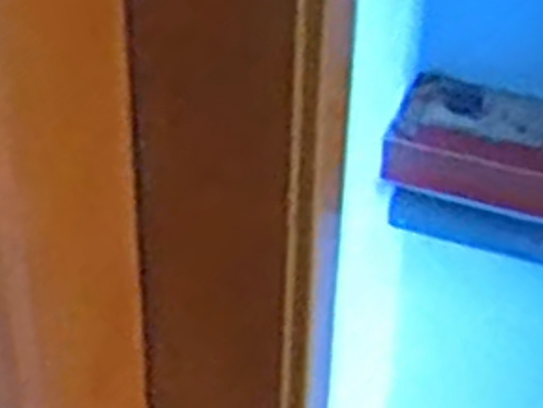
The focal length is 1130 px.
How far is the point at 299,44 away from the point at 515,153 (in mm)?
324

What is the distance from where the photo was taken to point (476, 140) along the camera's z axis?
890mm

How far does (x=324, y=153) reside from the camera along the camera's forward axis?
663mm

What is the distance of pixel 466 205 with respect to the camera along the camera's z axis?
0.905 m

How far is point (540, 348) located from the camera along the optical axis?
3.397 ft

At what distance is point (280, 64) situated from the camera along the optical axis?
0.619 metres

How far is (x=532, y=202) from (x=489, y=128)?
73mm

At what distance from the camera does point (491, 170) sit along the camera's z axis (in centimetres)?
86.0

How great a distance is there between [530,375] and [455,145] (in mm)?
292

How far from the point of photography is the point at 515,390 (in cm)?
109.1

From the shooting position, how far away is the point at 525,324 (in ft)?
3.352

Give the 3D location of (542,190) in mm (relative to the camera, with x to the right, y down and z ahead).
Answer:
(204, -10, 851)

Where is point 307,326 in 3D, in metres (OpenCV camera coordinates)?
(0.023, 0.080, 0.744)

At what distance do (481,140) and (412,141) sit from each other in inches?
2.26

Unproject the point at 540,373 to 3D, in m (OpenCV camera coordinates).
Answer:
(0.251, 0.158, 1.056)

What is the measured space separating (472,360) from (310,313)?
1.319ft

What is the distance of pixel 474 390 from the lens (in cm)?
112.2
